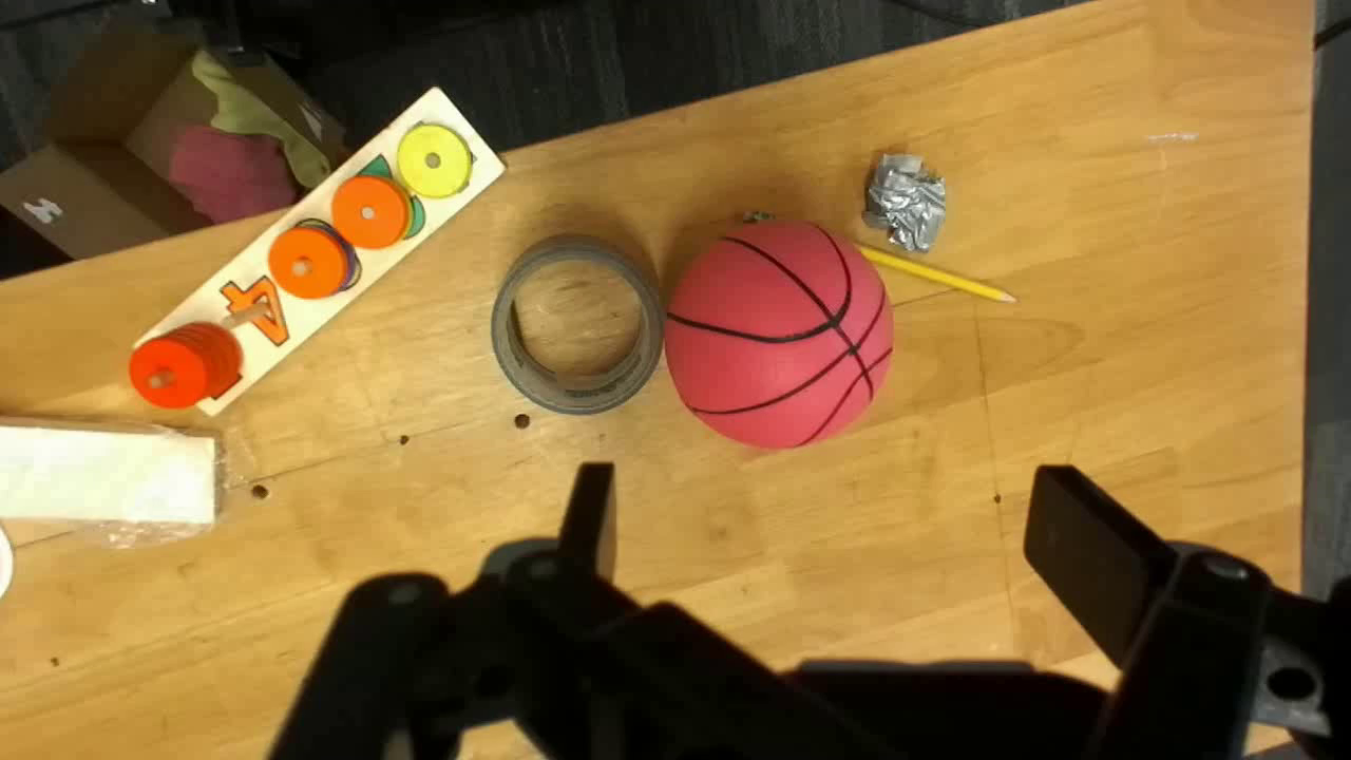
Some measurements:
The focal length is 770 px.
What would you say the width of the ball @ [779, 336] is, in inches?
4 in
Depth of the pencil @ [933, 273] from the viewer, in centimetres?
47 cm
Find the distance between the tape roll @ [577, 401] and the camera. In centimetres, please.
43 cm
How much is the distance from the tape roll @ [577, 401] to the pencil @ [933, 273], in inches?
9 in
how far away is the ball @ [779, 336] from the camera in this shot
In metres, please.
0.35 m
